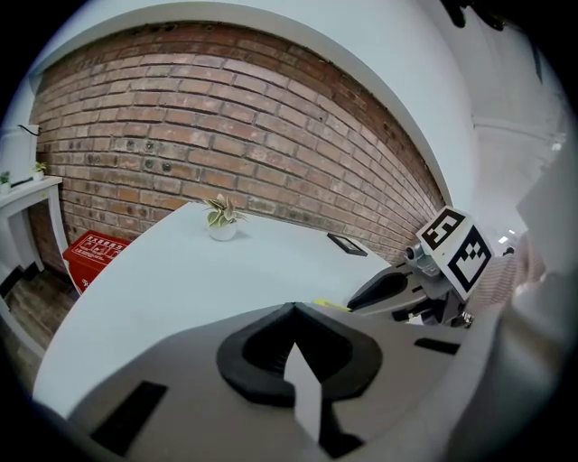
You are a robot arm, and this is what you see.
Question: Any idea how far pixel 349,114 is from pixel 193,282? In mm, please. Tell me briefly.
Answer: About 743 mm, straight-line.

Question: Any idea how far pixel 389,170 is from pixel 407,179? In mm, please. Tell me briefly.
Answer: About 223 mm, straight-line.

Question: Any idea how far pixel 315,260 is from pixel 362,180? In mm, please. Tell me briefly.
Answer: About 503 mm, straight-line.

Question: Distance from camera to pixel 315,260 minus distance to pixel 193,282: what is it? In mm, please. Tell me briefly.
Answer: Approximately 182 mm.

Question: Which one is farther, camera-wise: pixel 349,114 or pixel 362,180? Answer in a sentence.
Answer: It's pixel 362,180.

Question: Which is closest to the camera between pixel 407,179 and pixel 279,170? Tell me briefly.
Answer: Pixel 279,170.

